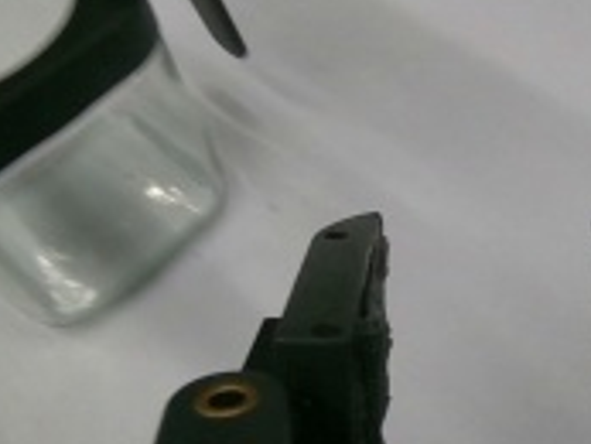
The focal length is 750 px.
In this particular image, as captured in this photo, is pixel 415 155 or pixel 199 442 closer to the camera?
pixel 199 442

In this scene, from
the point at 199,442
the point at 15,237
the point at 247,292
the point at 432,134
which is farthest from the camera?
the point at 432,134

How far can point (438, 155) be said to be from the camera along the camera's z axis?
9.58 inches

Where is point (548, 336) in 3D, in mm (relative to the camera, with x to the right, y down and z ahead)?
(71, 32, 200)

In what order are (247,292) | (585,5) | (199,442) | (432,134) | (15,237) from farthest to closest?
(585,5) → (432,134) → (247,292) → (15,237) → (199,442)

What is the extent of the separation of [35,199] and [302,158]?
0.09 meters

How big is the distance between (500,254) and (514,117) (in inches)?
2.17

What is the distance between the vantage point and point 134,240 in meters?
0.23

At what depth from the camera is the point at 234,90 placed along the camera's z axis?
278mm

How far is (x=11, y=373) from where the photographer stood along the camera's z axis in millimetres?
229

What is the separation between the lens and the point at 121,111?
7.78 inches

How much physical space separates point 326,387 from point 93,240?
158mm

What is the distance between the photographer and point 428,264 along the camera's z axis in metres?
0.22

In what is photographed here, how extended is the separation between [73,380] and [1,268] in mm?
37

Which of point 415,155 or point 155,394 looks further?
point 415,155

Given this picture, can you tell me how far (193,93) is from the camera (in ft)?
0.92

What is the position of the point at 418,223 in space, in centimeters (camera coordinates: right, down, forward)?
(3.9, 0.1, 23.0)

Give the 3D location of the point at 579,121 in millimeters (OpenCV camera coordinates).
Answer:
(96, -34, 240)

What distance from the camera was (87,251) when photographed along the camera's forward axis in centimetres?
22.2

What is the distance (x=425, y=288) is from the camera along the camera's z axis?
217 millimetres
